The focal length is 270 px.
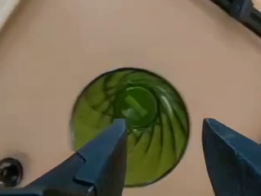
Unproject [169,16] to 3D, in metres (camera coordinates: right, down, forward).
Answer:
(0.053, -0.109, 0.349)

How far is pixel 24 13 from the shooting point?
353mm

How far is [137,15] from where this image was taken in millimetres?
351

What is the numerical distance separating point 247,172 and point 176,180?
0.311m

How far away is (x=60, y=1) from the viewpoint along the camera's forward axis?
0.351m

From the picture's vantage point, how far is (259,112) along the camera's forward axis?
13.90 inches

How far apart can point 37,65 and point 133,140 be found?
163 millimetres

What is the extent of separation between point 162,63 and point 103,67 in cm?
7.9

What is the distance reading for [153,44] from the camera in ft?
1.157

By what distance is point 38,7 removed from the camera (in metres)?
0.352

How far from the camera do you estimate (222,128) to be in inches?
3.65

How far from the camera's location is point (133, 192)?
14.51 inches

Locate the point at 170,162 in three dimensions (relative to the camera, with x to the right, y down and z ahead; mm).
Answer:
(54, 85, 357)

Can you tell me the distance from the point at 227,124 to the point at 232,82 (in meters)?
0.057

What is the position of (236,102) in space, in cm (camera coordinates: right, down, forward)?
(14.5, 0.6, 35.3)

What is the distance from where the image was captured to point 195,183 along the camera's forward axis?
1.195 ft

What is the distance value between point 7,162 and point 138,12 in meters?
0.259

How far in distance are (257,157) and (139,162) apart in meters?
0.298
